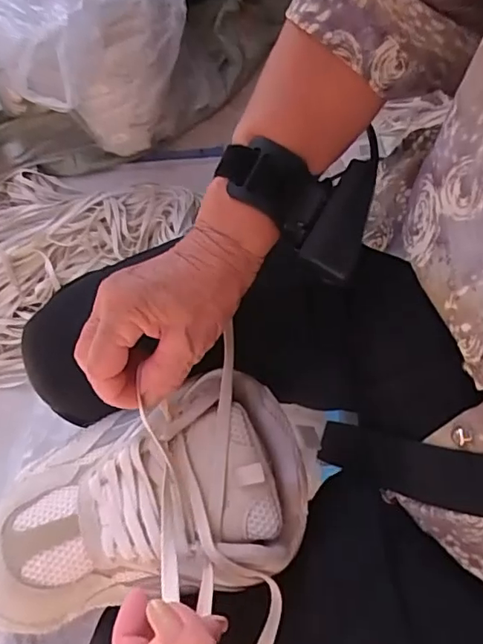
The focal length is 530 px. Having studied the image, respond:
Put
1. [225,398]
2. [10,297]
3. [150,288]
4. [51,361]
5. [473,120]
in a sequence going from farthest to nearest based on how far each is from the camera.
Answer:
[10,297], [51,361], [225,398], [150,288], [473,120]

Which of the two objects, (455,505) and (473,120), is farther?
(455,505)

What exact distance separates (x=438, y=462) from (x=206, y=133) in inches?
30.61

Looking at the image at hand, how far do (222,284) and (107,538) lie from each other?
169mm

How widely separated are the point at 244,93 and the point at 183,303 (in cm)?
73.7

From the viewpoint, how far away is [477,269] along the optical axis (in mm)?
219

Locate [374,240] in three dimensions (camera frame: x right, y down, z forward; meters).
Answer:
(0.085, -0.053, 0.337)

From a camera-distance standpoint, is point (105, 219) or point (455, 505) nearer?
point (455, 505)

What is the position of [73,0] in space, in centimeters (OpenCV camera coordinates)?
(-22.8, -43.7, 67.4)

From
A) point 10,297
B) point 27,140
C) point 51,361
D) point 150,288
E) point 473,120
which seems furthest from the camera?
point 27,140

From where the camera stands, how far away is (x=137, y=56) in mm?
756

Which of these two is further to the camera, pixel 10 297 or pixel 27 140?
pixel 27 140

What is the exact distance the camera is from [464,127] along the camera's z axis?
0.226 m

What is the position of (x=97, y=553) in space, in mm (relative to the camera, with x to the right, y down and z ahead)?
(-86, 137, 325)

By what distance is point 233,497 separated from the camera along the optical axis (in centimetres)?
31.6

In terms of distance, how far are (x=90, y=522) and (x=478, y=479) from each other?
222 millimetres

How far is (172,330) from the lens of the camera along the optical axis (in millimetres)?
282

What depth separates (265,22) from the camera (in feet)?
3.157

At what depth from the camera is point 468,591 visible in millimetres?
316

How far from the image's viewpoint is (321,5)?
256mm

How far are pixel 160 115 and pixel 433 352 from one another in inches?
26.95

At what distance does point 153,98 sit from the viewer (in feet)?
2.606

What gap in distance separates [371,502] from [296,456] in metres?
0.059
